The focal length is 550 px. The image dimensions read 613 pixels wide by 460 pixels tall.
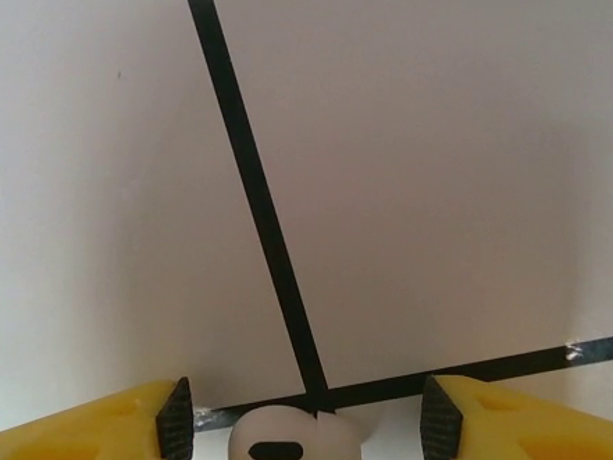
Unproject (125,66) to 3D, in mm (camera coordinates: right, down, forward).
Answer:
(-29, -26, 86)

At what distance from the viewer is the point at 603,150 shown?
81 millimetres

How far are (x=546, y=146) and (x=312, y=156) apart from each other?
1.39 inches

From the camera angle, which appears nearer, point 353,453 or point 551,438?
point 551,438

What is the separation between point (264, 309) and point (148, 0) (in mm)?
53

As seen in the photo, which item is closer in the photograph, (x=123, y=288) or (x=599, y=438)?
(x=599, y=438)

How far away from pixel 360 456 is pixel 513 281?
3.8cm

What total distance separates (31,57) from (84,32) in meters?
0.01

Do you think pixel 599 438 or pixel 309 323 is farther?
pixel 309 323

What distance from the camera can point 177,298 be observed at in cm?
9.6

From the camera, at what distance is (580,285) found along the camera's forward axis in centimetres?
8.6

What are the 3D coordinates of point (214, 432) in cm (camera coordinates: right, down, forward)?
(-1.7, 3.7, 10.2)

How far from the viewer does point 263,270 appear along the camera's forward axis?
0.303 feet

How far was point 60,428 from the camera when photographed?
7.3 centimetres

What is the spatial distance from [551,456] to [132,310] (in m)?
0.07

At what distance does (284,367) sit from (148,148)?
0.04 metres

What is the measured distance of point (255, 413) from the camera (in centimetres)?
9.3

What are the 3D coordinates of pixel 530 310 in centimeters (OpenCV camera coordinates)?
(3.5, 1.3, 8.8)

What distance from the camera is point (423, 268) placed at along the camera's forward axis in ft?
0.29

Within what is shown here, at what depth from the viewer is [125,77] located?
87 mm

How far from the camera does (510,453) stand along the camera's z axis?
0.216ft
